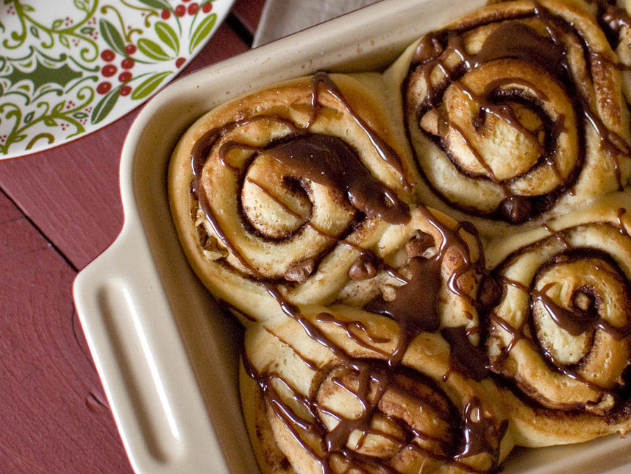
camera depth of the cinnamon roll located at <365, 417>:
0.331 meters.
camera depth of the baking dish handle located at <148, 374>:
0.338 meters.
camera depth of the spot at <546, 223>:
0.355 meters.
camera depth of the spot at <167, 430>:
0.337 meters.
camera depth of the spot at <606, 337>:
0.337 meters.
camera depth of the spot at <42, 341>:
0.401 meters.
